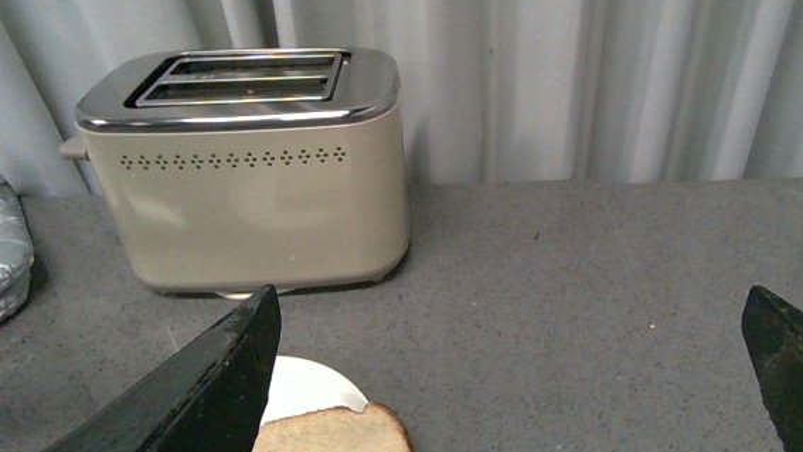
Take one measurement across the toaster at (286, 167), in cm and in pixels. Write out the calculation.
Physical span ≈ 23.6 cm
Opposite edges: (100, 180), (402, 159)
Apparent span = √((402 − 100)² + (180 − 159)²) = 303 px
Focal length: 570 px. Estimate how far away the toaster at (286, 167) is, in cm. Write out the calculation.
Depth = focal length × physical span ÷ apparent span = 570 × 23.6 ÷ 303 = 44.4 cm
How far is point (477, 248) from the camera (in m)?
0.571
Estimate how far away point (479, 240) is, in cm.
58.3
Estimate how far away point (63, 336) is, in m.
0.472
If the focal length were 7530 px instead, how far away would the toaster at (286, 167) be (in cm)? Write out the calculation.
Depth = focal length × physical span ÷ apparent span = 7530 × 23.6 ÷ 303 = 586.5 cm
